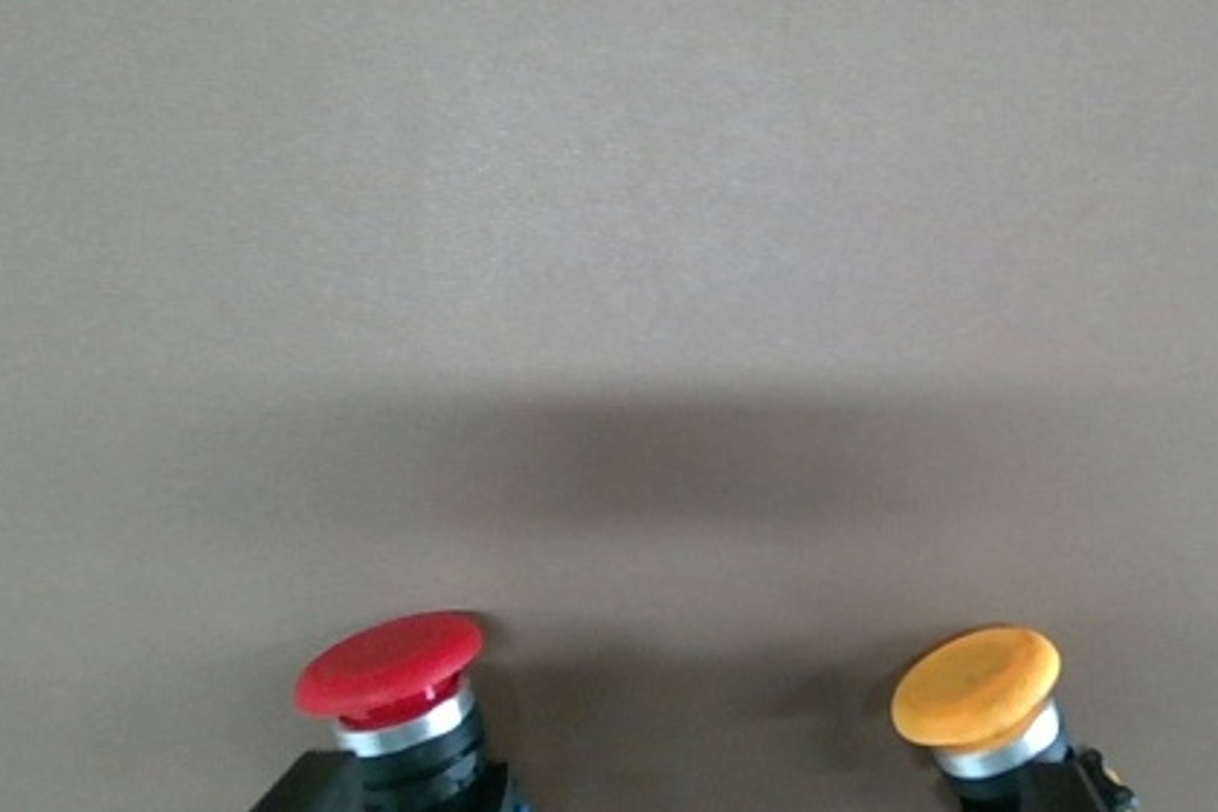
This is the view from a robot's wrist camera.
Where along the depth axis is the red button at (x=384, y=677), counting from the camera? 230 millimeters
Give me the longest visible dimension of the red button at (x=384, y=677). 38 millimeters
